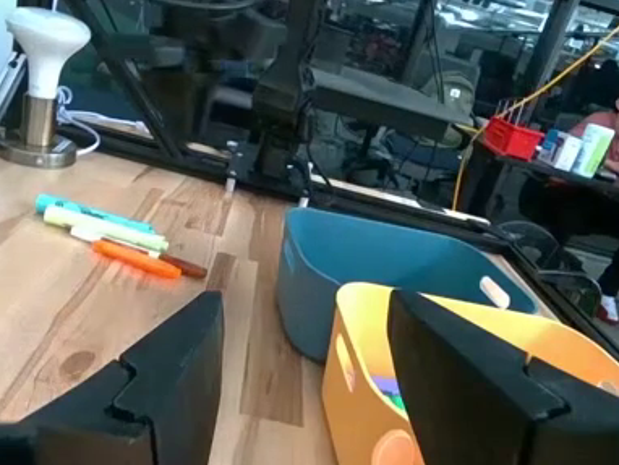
[request] Assuming the fingertips can cover 20 centimeters in a straight line, is the teal bin at pixel 344,250 close enough for them to reach? Return a boolean.
[reply] False
[request] The adjoining yellow bin at pixel 362,413 stays where it is. Does the orange marker at pixel 110,250 need to be moved left or right to reach it?
[reply] right
[request] In camera depth, does carrying the teal bin at pixel 344,250 to the adjoining yellow bin at pixel 362,413 take it farther from the lens or closer to the lens?
[reply] closer
[request] do the fingertips undershoot the orange marker at pixel 110,250 when the gripper goes 60 centimeters forward? Return a boolean.
[reply] False
